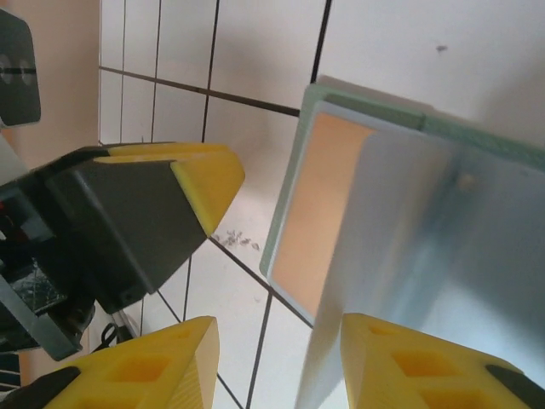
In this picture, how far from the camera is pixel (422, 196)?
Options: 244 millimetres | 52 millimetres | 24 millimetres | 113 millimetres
113 millimetres
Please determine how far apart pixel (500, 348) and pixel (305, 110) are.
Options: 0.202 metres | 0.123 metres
0.123 metres
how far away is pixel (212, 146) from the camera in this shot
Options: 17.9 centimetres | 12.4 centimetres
17.9 centimetres
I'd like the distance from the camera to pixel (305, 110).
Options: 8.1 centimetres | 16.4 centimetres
16.4 centimetres
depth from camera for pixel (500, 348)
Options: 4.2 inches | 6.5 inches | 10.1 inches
4.2 inches
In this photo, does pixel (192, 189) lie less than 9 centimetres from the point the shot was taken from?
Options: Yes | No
No
